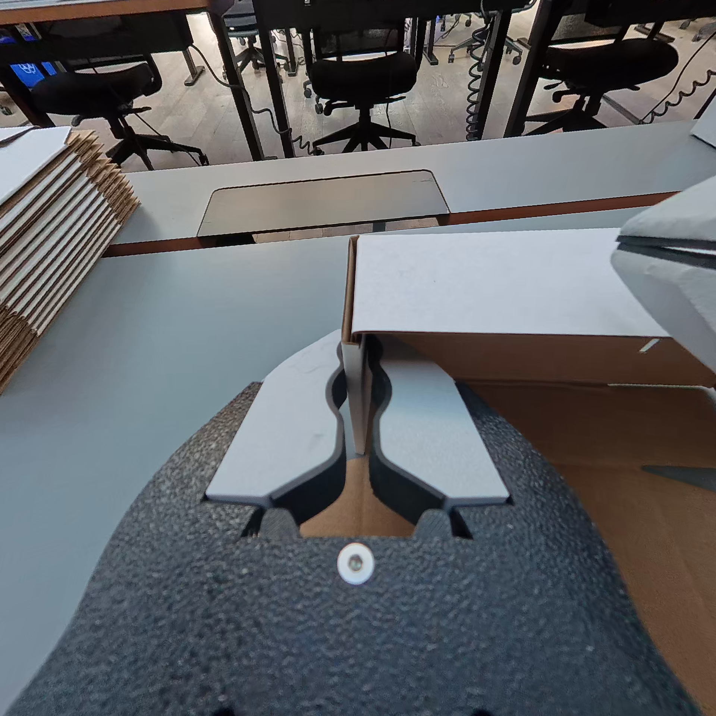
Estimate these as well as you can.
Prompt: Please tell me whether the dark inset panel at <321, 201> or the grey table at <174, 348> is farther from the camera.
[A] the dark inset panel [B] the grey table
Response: A

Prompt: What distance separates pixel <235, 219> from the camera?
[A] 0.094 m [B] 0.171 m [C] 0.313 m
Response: C

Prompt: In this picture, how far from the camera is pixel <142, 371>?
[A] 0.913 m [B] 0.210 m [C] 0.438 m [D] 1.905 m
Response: B

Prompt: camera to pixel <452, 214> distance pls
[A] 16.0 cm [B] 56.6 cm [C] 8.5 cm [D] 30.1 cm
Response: D

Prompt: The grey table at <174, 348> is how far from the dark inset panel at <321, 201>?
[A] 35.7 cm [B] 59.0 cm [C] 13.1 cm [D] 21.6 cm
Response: D

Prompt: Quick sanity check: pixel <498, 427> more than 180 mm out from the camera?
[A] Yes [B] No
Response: B

